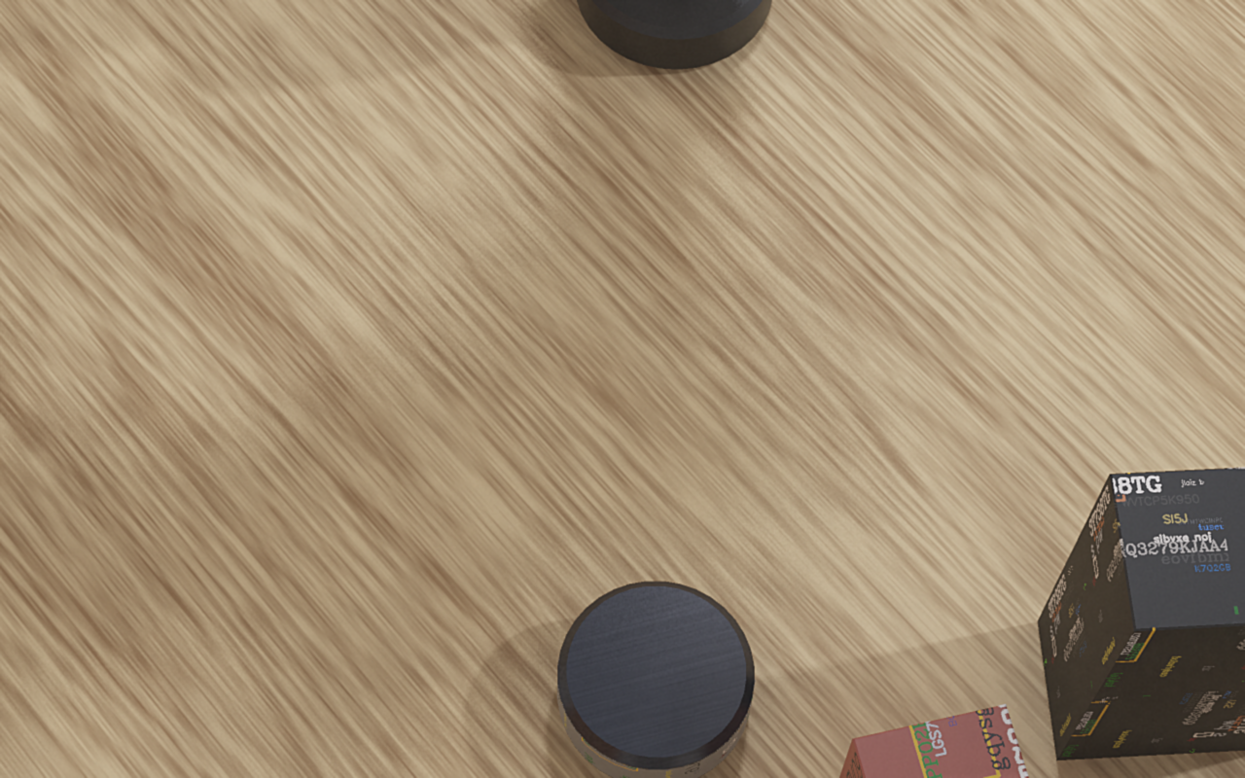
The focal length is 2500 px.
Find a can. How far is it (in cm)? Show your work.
Pixel: (655, 682)
Opposite edges: (557, 679), (754, 679)
Apparent span = 754 - 557 = 197 px
Real span: about 8.4 cm
Distance from the camera = focal length * real span / apparent span = 2500 * 8.4 / 197 = 106.6 cm
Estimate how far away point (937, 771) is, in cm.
101.9
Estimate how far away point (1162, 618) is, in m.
0.94
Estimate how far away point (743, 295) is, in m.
1.19
